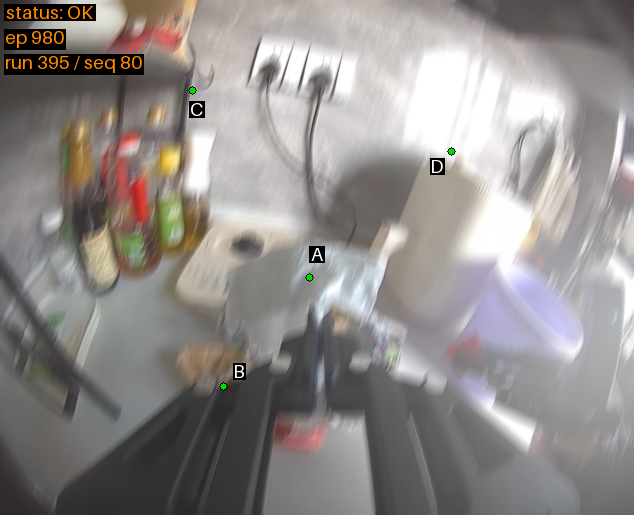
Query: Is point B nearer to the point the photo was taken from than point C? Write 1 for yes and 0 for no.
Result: 1
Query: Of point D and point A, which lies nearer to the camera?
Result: point A
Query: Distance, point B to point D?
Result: 0.567 meters
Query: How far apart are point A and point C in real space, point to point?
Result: 0.433 meters
